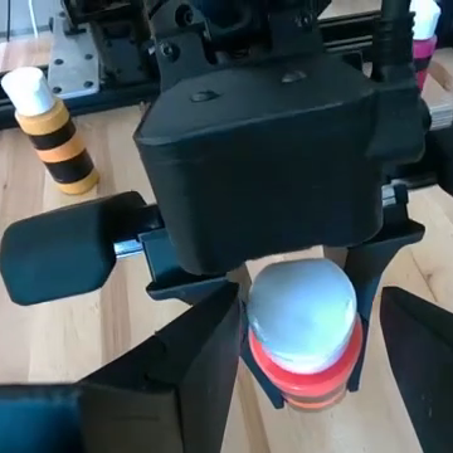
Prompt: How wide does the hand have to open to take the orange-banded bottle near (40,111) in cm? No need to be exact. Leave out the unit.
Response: 3

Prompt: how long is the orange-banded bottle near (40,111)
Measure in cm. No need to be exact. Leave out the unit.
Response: 10

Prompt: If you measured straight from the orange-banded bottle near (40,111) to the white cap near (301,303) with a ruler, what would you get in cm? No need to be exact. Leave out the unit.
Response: 27

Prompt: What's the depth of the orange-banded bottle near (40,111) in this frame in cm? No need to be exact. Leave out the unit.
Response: 28

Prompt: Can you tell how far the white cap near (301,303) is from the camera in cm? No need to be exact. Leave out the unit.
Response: 10

